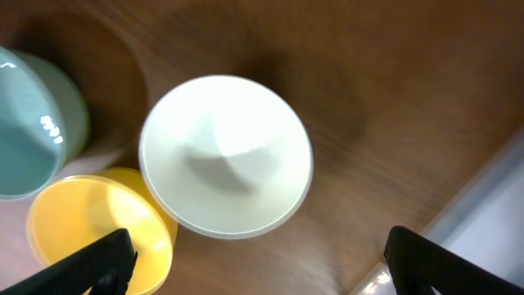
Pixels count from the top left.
[request] quick check: the yellow bowl at <88, 205> left or right of the tool tip
Reply in plain English.
[reply] For the yellow bowl at <88, 205>, it's left.
[request] The pale green bowl at <44, 128> sits on which side of the fingers, left or right? Reply in plain English.
[reply] The pale green bowl at <44, 128>? left.
[request] How far must the end effector move forward until its tips are level with the pale green bowl at <44, 128>, in centimetres? Reply in plain English.
[reply] 14.8 cm ahead.
[request] How far ahead, along the approach direction, is the yellow bowl at <88, 205> from the gripper fingers, in centimetres? Reply in plain English.
[reply] Approximately 13.2 cm.
